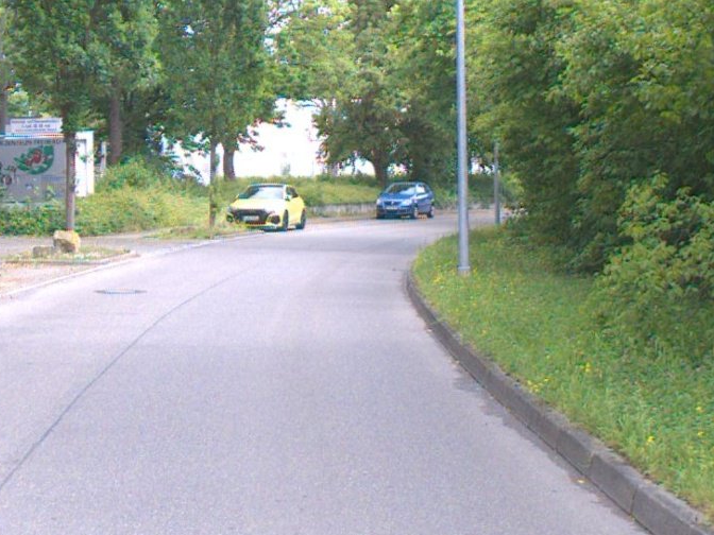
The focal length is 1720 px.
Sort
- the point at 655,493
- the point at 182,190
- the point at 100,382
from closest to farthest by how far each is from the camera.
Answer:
the point at 655,493 → the point at 100,382 → the point at 182,190

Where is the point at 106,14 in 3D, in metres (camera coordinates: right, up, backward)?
(-5.24, 5.06, -35.52)

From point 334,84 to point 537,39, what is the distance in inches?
1919

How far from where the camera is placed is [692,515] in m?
7.84

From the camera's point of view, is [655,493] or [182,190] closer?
[655,493]

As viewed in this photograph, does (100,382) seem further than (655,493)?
Yes

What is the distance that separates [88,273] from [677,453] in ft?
70.2

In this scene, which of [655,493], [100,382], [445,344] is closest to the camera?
[655,493]

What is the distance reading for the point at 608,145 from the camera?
2203 cm

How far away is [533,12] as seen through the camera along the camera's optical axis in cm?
2455

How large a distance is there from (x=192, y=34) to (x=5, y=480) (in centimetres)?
4044

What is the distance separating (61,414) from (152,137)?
58919mm

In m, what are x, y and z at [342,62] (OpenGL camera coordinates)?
(-0.58, 7.83, -68.52)

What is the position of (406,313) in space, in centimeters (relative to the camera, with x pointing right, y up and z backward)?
(59, -54, -2120)

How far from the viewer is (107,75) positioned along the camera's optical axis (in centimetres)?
3349

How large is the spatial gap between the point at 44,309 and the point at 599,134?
23.9 feet

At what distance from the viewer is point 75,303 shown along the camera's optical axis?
22303 mm

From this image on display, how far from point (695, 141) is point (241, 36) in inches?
1232

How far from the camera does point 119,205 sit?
51.1 m

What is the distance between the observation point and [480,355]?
48.2 ft

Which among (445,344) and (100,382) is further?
(445,344)

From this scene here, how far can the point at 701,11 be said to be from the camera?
14.4m

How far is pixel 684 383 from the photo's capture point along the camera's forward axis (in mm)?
10619
